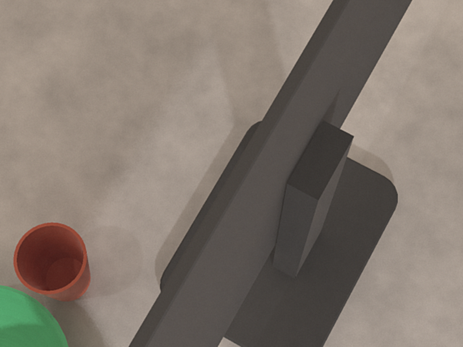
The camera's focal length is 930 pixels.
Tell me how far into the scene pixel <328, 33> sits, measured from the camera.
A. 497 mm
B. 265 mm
A. 497 mm
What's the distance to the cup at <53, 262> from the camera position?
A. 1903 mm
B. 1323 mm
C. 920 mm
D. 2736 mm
C. 920 mm
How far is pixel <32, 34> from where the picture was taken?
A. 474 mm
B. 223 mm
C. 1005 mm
C. 1005 mm
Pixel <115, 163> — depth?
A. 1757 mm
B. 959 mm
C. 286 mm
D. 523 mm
B. 959 mm
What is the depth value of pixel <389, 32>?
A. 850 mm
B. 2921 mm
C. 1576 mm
A. 850 mm
